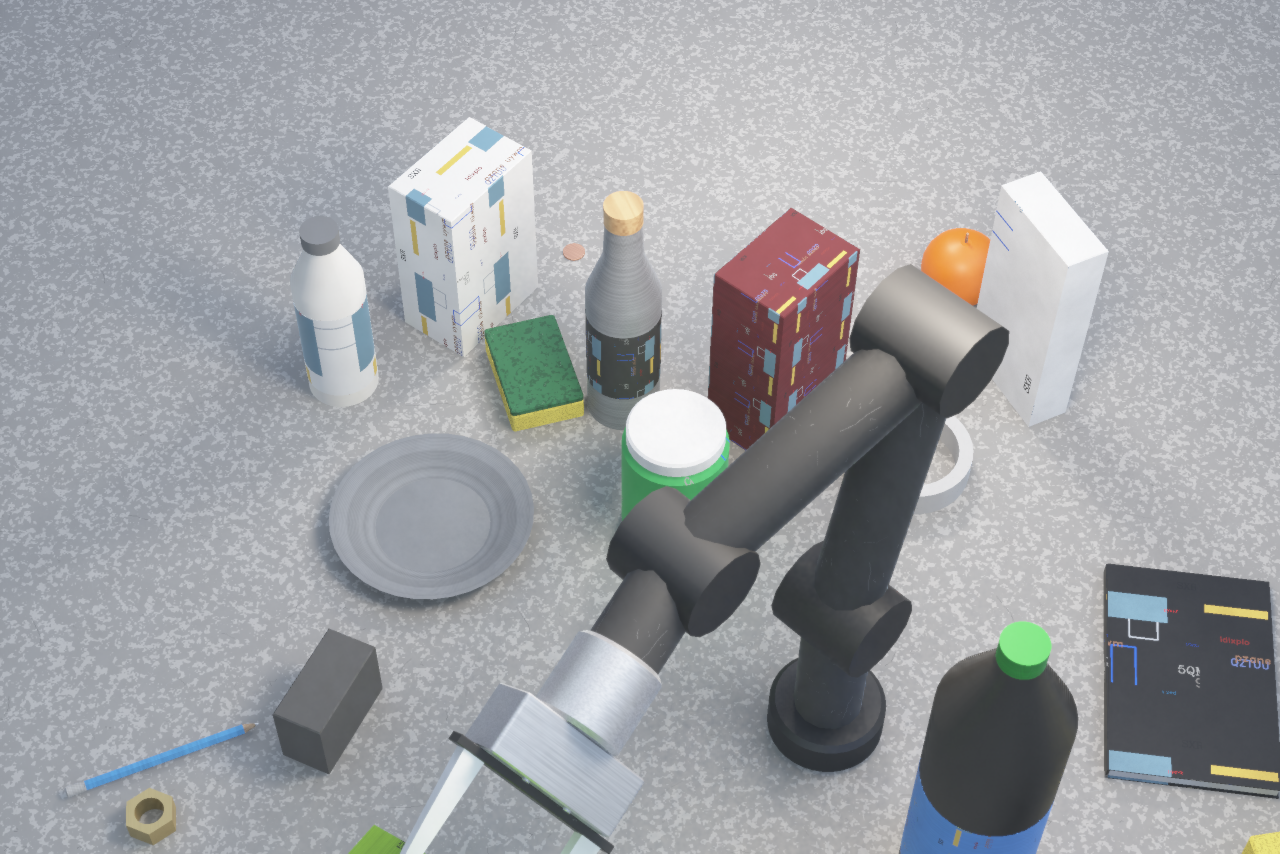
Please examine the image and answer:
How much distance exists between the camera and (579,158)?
188.0 cm

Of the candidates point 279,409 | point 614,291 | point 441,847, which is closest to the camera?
point 441,847

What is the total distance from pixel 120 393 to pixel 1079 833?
844mm

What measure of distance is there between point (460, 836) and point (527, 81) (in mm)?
786

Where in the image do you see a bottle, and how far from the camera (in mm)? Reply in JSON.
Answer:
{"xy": [333, 317], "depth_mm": 1611}

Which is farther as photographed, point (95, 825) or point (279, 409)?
point (279, 409)

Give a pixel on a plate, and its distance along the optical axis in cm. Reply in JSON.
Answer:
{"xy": [431, 516], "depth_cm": 162.4}

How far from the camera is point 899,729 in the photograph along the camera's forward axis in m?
1.512

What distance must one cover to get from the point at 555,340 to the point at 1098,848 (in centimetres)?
59.8

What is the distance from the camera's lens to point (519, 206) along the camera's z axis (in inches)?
66.21

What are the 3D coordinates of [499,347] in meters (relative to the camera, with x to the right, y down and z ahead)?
(-0.116, -0.066, 1.703)

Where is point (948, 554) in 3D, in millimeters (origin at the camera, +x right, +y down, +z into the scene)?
(241, 100, 1609)

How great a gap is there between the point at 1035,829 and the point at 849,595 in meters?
0.189

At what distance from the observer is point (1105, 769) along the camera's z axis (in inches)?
58.53

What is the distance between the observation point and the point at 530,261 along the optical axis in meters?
1.745

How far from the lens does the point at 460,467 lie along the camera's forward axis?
1647 mm

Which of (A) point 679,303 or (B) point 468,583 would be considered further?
(A) point 679,303

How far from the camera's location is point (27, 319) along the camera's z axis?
1.755 m

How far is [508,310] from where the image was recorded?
1.756 meters
